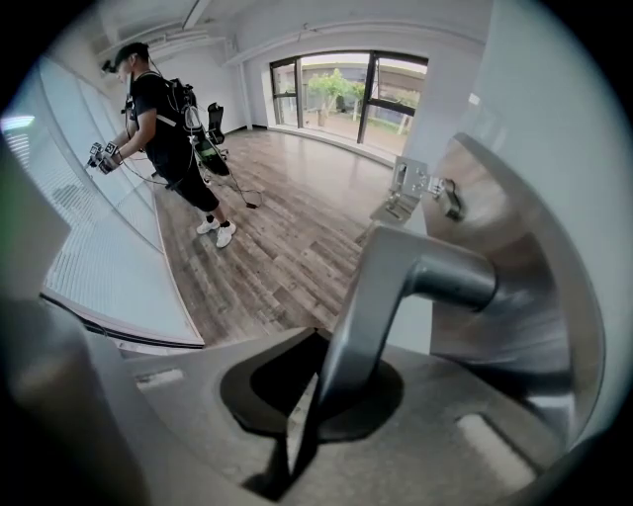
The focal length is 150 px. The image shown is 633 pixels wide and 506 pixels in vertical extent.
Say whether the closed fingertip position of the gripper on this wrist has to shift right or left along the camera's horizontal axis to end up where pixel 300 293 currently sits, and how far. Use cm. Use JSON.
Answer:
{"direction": "left", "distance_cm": 13.6}

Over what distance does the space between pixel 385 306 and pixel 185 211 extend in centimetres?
250.7

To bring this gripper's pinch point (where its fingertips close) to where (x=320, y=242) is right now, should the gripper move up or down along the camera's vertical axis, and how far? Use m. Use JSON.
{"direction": "up", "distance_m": 0.163}

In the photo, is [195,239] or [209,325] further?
[195,239]

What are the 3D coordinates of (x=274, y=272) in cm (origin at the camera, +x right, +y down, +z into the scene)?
(-36.5, 14.5, 119.8)

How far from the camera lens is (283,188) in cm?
181.8

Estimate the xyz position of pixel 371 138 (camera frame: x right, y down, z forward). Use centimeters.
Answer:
(102.7, -227.5, 242.3)

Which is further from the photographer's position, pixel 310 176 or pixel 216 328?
pixel 310 176

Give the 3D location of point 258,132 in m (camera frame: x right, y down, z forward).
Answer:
(-1.667, -3.372, 3.309)

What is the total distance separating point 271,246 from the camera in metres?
1.334

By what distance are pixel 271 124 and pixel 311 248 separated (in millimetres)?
4386

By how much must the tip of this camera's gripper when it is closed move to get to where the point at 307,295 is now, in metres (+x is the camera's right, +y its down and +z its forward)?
(-0.083, 0.253, 1.003)

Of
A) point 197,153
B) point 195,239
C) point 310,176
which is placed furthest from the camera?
point 310,176

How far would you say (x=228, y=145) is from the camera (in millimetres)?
2886

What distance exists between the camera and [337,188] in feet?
6.004

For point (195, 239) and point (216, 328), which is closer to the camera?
point (216, 328)

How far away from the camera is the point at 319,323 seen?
39.33 inches

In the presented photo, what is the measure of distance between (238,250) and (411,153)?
2.739m

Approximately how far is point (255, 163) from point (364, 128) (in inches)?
84.51

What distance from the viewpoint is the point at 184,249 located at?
4.234 ft

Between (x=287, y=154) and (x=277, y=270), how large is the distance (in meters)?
2.302

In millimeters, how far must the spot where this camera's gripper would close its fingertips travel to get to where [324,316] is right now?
1002

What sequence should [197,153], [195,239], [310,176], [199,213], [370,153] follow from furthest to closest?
[370,153], [310,176], [199,213], [195,239], [197,153]

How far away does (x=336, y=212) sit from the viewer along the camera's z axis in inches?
62.34

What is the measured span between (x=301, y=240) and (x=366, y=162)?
2016 millimetres

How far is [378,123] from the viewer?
6.912 feet

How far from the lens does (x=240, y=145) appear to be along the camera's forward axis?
280.3cm
